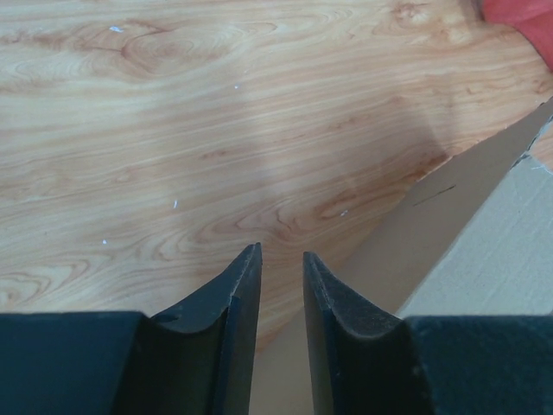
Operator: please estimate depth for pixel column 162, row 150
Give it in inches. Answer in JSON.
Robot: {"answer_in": 12}
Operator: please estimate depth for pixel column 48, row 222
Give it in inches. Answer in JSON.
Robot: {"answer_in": 10}
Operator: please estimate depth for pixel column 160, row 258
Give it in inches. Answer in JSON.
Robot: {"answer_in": 11}
